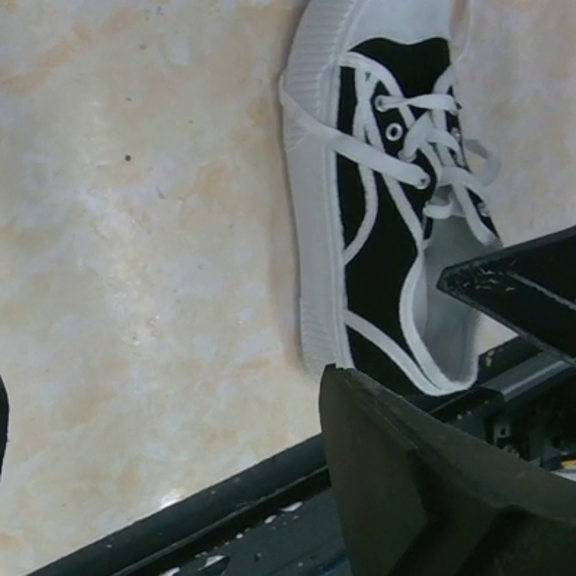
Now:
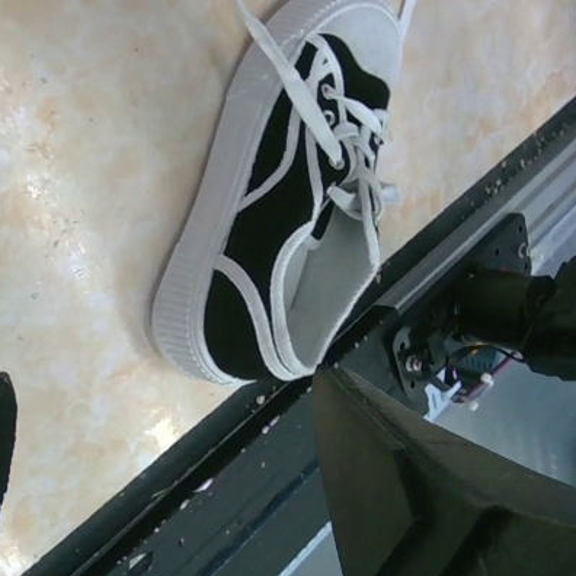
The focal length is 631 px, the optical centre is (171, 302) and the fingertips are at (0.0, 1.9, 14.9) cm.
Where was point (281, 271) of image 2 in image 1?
[408, 314]
